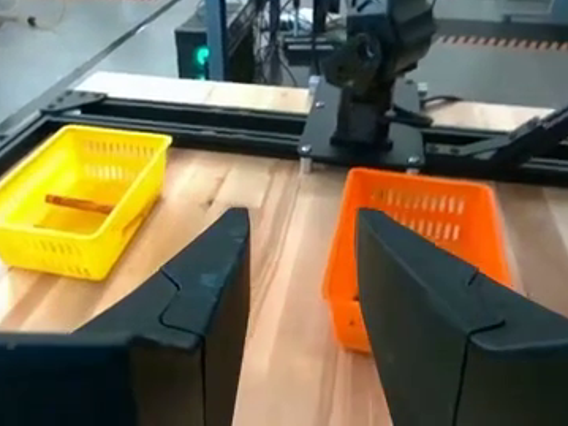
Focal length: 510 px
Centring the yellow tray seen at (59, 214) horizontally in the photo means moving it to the right.
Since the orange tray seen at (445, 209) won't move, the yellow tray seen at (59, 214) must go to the right in the image to meet it.
